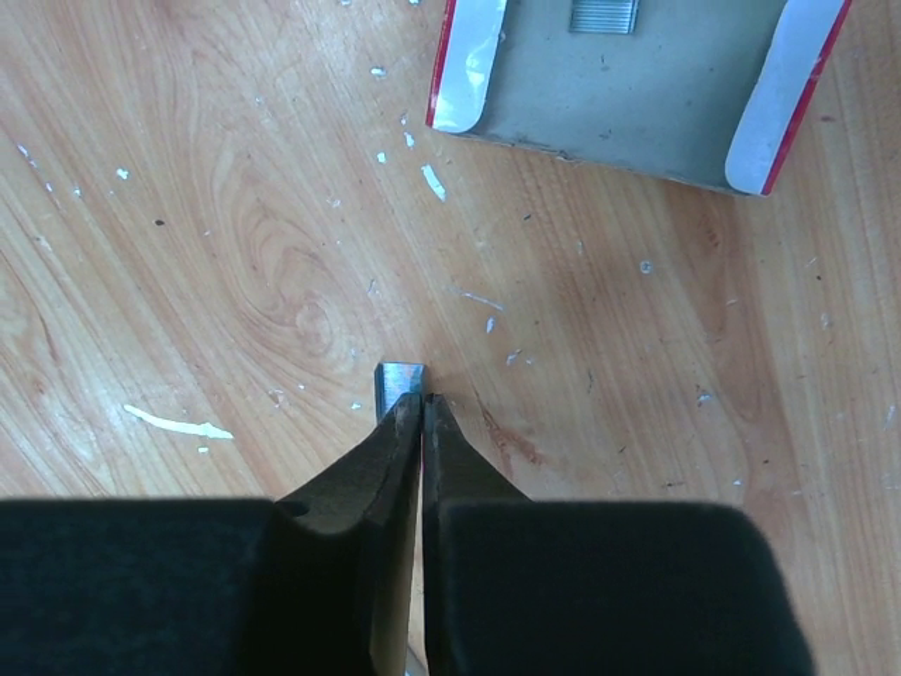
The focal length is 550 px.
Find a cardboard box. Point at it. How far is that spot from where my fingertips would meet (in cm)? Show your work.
Where the fingertips would meet: at (422, 406), depth: about 14.9 cm
Cardboard box: at (696, 99), depth: about 11.3 cm
Forward = object depth - fingertip depth = 11.3 - 14.9 = -3.6 cm
Right of the fingertips: about 5.8 cm
Down from the fingertips: about -6.8 cm
Straight-line distance = sqrt(forward^2 + right^2 + down^2) = sqrt((-3.6)^2 + 5.8^2 + (-6.8)^2) = 9.6 cm
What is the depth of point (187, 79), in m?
0.125
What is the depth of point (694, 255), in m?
0.128
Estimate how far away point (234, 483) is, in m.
0.172
